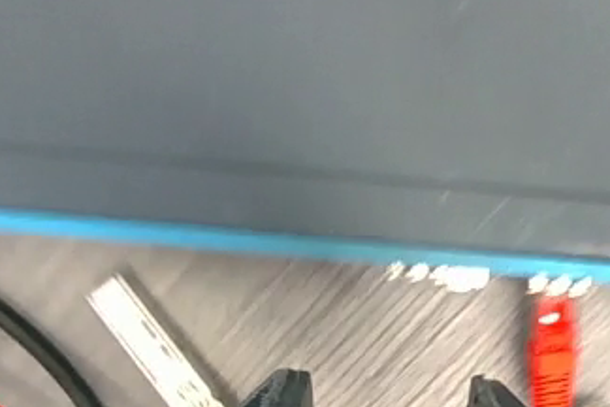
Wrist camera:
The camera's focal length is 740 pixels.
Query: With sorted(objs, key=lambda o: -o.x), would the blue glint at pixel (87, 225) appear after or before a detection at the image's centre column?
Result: after
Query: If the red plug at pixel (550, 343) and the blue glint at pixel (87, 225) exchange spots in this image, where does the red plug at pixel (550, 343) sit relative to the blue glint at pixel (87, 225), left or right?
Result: left
